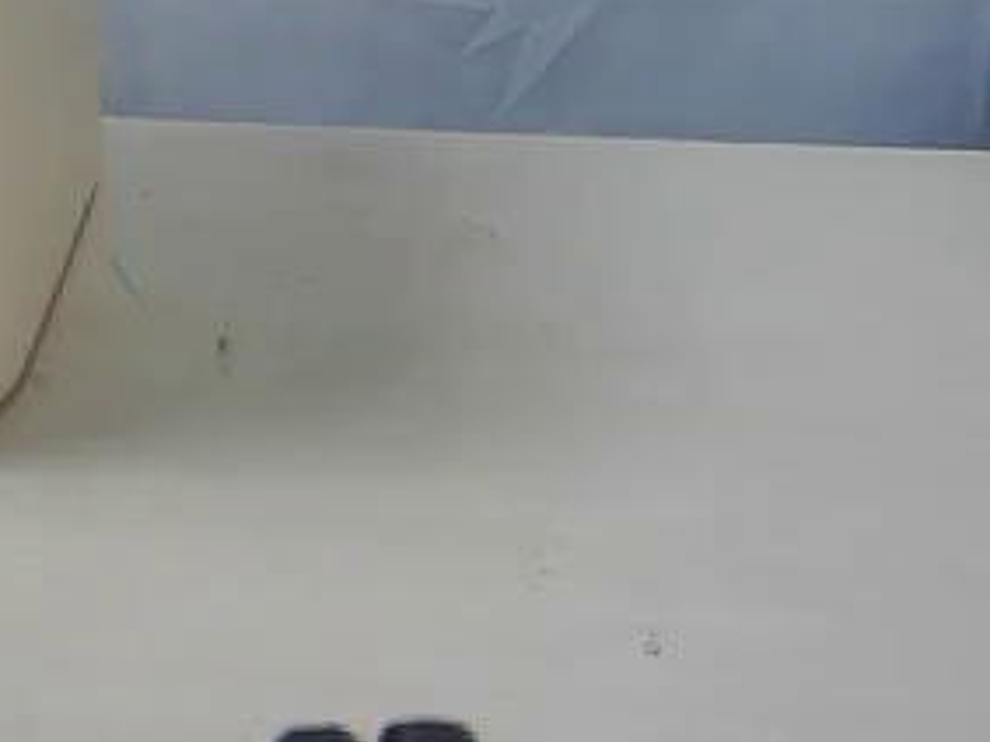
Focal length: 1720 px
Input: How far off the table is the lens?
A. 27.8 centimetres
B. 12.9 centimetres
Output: A. 27.8 centimetres
